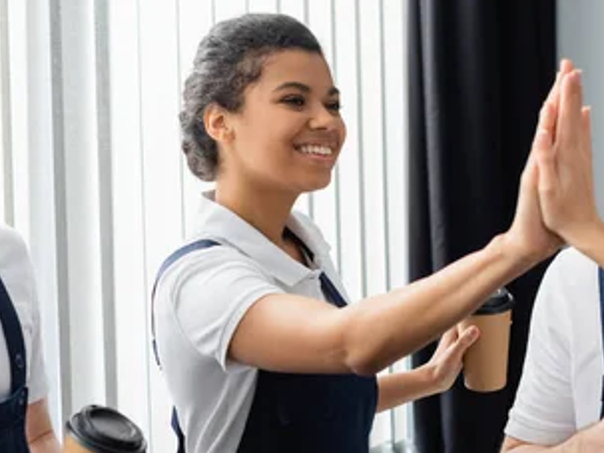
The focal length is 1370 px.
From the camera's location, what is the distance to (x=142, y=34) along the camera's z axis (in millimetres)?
2954

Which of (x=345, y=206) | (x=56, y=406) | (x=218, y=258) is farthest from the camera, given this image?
(x=345, y=206)

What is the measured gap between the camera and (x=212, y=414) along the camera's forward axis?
6.65 ft

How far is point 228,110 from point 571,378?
686 millimetres

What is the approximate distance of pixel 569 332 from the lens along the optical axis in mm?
1986

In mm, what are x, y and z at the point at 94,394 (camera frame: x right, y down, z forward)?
(-428, 347, 2850)

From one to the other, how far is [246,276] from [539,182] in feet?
1.57

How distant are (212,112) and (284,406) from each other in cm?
50

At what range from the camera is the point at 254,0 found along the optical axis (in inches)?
127

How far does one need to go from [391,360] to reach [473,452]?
1929 millimetres

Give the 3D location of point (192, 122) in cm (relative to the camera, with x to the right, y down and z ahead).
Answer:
(-18, -17, 225)

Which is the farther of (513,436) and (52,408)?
(52,408)

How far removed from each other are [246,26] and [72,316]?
0.87 m

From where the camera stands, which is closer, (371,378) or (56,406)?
(371,378)

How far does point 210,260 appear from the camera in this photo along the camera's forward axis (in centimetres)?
199

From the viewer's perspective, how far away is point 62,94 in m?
2.77

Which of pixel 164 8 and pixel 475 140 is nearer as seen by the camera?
pixel 164 8

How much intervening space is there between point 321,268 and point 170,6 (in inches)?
38.0

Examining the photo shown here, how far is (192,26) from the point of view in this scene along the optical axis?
3.05 meters

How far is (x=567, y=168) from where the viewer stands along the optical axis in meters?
1.63

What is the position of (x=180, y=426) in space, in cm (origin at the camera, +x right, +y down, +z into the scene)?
(-19, 32, 217)

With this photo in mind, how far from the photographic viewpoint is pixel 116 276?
2912 mm

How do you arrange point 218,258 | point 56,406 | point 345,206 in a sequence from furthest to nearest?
1. point 345,206
2. point 56,406
3. point 218,258
